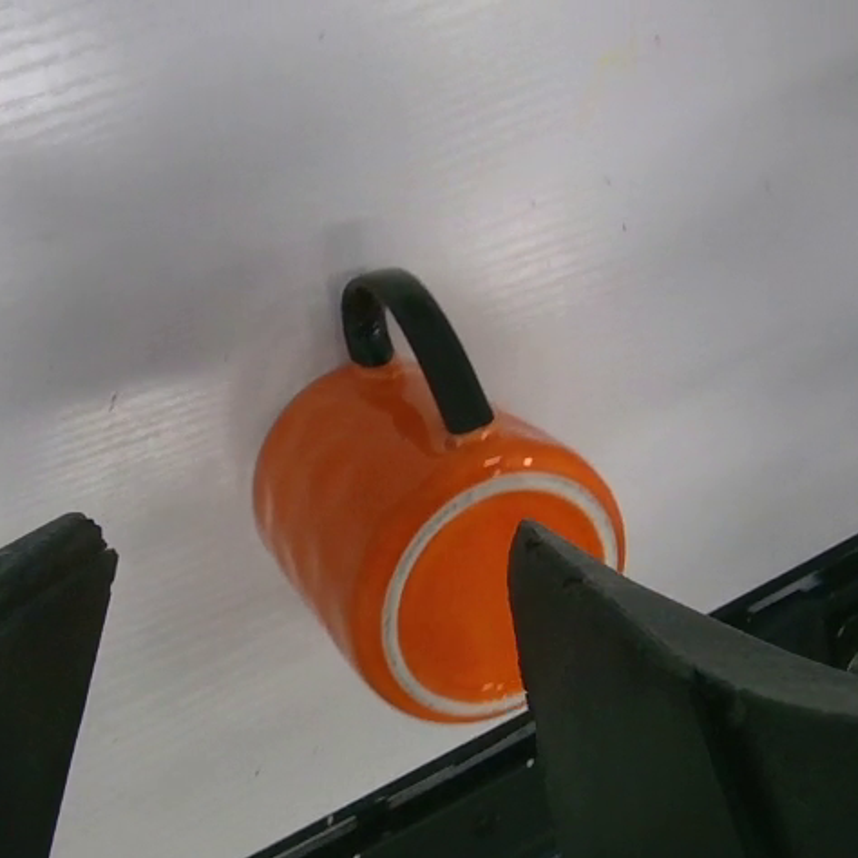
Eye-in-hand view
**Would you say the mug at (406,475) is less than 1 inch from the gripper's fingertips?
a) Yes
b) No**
b

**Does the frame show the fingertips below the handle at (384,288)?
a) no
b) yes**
b

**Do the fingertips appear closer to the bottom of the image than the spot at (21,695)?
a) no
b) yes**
a

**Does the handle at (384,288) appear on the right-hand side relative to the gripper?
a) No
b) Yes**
b

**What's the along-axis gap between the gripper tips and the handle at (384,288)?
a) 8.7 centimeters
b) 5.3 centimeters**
a

